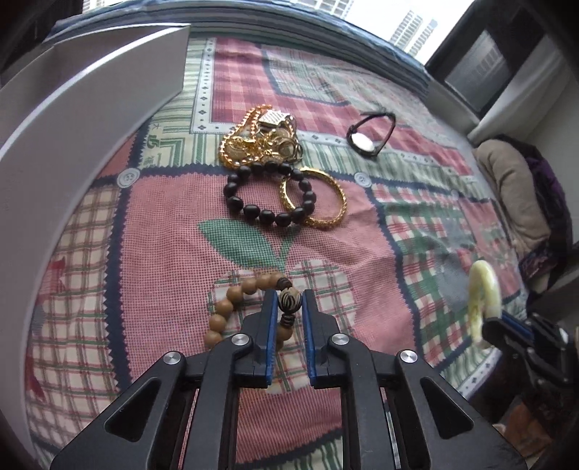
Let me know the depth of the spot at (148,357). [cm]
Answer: 10.9 cm.
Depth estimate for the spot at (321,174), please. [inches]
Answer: 8.7 in.
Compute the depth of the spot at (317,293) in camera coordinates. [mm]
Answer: 168 mm.
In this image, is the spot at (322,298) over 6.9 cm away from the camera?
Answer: Yes.
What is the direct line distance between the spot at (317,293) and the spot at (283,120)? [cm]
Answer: 18.2 cm.
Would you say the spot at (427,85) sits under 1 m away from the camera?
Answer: Yes.
